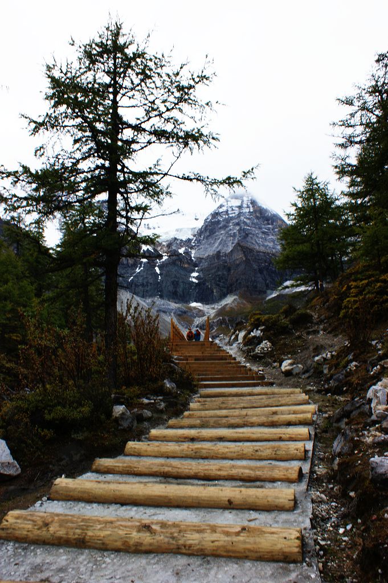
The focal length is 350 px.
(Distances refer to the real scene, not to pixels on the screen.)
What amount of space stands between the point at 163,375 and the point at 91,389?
3193 mm

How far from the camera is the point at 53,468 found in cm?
475

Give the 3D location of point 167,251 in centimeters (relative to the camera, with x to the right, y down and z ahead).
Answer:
(-72, -110, 962)

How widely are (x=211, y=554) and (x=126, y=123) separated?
8719mm

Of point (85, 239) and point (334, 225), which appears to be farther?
point (334, 225)

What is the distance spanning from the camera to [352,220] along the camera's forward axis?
1841 cm

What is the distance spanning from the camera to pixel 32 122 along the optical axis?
25.9 feet

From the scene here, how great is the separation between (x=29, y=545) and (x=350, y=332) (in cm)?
825

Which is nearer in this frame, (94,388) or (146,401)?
(94,388)

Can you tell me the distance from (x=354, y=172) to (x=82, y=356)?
49.5ft

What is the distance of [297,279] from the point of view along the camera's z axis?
21016 mm

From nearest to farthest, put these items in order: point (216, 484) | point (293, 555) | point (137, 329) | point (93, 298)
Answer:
point (293, 555)
point (216, 484)
point (137, 329)
point (93, 298)

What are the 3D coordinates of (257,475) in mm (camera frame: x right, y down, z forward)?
(726, 2098, 4012)

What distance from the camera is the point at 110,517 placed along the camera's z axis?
3201mm

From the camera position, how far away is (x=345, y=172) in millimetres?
16859

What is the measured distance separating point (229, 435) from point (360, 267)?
32.3 ft

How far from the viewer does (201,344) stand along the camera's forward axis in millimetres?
16891

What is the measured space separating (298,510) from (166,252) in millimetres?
7045

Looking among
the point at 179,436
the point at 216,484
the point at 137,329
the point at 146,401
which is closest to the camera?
the point at 216,484

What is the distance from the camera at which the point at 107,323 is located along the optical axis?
8273mm

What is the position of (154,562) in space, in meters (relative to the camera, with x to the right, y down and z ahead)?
(-0.30, 2.09, 2.72)

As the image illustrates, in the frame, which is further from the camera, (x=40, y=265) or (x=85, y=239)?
(x=40, y=265)

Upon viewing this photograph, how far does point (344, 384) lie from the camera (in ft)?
24.0
